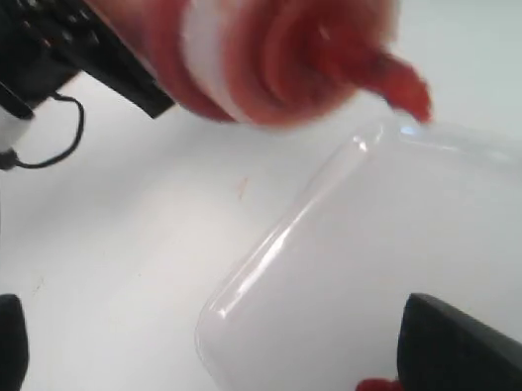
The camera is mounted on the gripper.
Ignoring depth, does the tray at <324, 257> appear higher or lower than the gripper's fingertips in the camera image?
higher
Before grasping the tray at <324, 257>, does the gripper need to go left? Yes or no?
no
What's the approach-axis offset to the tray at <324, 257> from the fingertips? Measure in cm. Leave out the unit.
16.6
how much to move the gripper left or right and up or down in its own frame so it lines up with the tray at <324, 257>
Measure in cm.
right 7.3, down 5.2
